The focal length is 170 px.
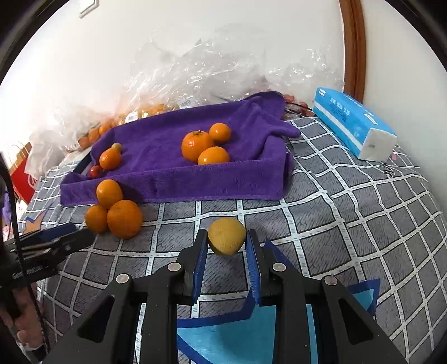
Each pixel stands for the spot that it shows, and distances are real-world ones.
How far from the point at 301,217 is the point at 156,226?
138 millimetres

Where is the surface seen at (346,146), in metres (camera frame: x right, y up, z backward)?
(0.180, 0.066, -0.206)

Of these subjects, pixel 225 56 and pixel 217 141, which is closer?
pixel 217 141

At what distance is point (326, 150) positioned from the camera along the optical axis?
20.0cm

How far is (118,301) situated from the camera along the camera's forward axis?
4.9cm

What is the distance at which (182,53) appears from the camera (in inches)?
13.18

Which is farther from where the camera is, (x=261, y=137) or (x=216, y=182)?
(x=261, y=137)

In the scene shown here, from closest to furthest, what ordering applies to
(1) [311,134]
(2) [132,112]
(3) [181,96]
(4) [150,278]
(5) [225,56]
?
(4) [150,278]
(1) [311,134]
(5) [225,56]
(3) [181,96]
(2) [132,112]

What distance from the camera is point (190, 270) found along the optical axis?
0.077 m

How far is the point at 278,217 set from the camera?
0.148 meters

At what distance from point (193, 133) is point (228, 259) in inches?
6.08

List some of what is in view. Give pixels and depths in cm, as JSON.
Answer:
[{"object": "small yellow fruit", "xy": [226, 235], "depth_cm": 10.8}, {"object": "blue tissue pack", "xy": [352, 123], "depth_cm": 18.1}, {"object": "bed", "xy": [349, 213], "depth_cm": 13.4}, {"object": "purple towel", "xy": [173, 173], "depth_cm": 16.3}]

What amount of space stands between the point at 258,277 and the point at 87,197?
0.241 meters

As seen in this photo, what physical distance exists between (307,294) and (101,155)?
0.317m

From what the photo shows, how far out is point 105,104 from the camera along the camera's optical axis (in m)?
0.410

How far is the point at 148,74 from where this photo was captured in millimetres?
329

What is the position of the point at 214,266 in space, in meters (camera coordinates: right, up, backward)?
(-0.009, -0.058, -0.125)

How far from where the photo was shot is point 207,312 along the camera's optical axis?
0.098 metres
